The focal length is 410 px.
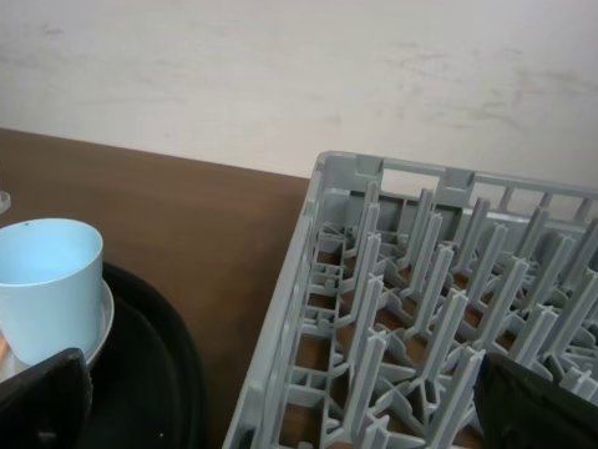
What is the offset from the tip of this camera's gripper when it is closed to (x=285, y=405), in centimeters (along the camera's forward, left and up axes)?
(18.0, 0.4, -8.9)

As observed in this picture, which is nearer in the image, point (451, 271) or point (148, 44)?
point (451, 271)

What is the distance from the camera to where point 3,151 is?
0.615 metres

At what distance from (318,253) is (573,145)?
380 mm

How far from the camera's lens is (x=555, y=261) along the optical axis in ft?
1.221

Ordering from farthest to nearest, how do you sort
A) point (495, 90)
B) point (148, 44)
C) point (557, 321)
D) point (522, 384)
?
point (148, 44) > point (495, 90) > point (557, 321) > point (522, 384)

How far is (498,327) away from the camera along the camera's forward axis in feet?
1.086

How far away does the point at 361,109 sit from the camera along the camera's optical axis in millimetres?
573

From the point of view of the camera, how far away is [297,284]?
10.30 inches

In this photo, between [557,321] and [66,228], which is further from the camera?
[557,321]

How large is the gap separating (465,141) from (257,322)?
1.305 feet

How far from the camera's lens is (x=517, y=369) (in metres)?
0.083

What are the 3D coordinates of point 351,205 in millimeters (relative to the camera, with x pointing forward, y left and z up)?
(468, -60, 22)

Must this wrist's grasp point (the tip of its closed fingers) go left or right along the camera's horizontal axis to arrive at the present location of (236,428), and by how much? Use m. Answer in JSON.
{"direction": "left", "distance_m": 0.020}

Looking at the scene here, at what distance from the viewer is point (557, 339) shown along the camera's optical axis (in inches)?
13.08

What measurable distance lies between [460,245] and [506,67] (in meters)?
0.240

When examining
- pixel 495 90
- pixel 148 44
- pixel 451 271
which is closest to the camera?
pixel 451 271

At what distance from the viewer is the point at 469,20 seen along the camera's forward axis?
50.0 centimetres

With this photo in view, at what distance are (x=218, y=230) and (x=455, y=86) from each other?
14.16 inches

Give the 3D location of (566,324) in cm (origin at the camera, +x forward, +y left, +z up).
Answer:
(32.6, -21.1, -7.9)

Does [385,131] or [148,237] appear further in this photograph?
[385,131]

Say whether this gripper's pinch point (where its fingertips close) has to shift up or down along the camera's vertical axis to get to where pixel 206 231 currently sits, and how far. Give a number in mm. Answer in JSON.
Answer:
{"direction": "up", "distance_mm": 27}

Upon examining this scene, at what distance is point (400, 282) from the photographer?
0.399 m

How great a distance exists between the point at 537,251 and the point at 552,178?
7.21 inches

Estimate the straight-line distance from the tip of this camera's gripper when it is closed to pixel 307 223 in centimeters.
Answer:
20.6

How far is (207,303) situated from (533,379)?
1.037 ft

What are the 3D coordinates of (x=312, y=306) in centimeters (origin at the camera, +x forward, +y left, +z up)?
(35.3, -1.1, -7.1)
